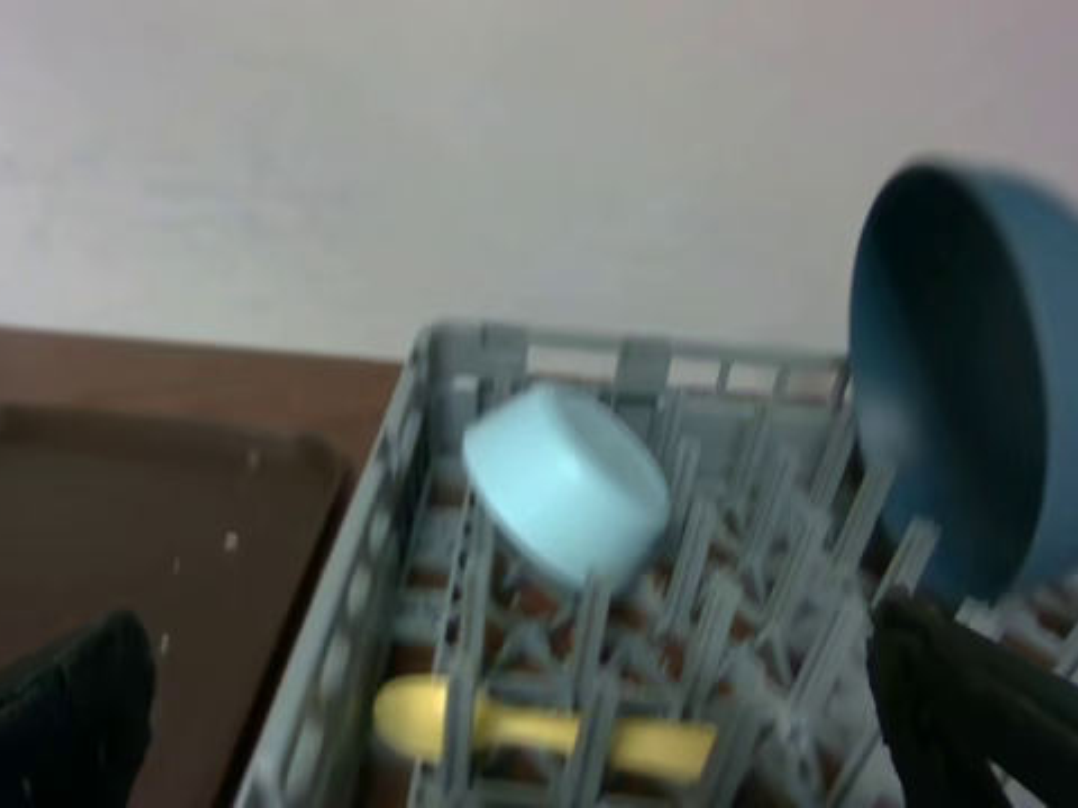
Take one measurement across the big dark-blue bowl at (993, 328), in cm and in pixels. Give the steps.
Real span ~ 16.3 cm
Opposite edges: (982, 168), (1019, 588)
Span in pixels = sqrt((1019 - 982)**2 + (588 - 168)**2) = 422 px
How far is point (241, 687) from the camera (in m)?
0.348
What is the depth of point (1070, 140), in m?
0.513
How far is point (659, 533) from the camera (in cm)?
35.8
